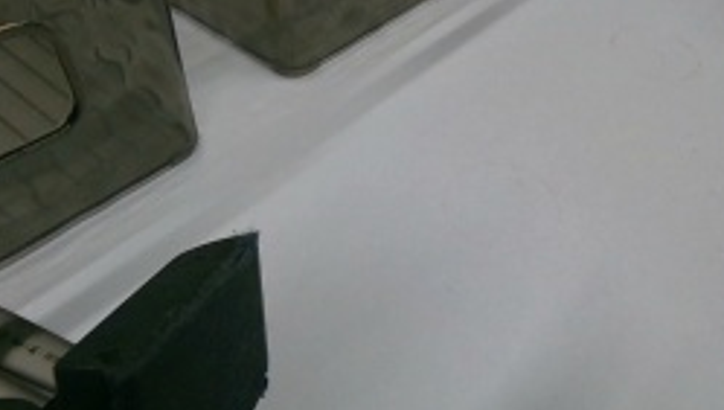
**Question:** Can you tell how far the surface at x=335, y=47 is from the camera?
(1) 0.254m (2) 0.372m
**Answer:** (1)

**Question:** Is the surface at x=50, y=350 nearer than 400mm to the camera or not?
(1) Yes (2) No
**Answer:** (1)

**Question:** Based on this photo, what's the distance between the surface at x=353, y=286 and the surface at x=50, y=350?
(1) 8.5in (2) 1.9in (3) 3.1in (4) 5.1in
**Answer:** (3)

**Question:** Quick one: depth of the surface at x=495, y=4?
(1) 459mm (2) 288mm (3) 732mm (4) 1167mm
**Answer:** (2)

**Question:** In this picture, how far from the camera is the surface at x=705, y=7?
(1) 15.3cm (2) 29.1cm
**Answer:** (2)

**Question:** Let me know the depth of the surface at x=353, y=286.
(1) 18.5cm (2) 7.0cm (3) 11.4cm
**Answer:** (1)

